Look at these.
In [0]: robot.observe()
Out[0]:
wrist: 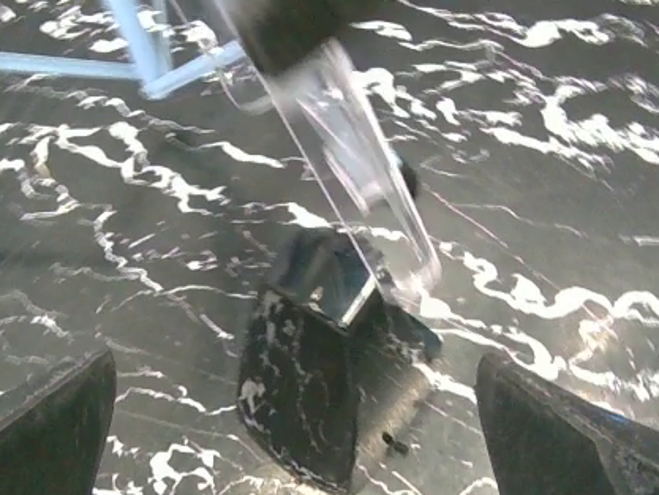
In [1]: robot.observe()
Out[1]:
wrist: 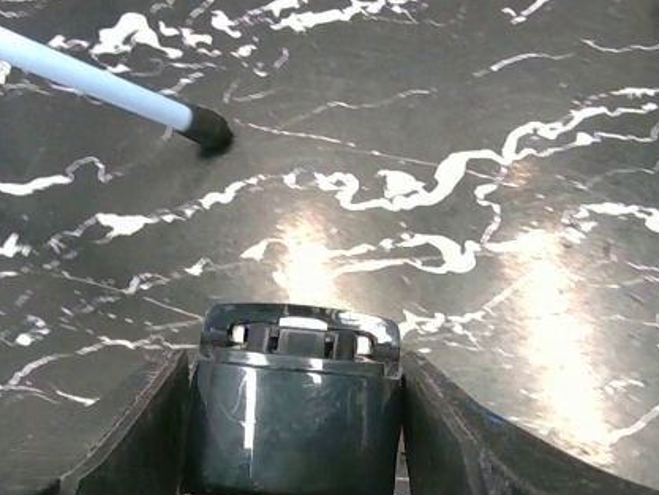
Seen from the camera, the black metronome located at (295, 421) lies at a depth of eleven centimetres.
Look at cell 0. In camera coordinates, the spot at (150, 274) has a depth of forty-three centimetres.
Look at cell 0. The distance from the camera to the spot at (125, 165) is forty-seven centimetres.
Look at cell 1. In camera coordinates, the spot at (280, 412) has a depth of eleven centimetres.
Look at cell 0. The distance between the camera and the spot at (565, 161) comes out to forty-five centimetres.
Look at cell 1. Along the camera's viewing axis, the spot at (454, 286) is thirty-two centimetres out.
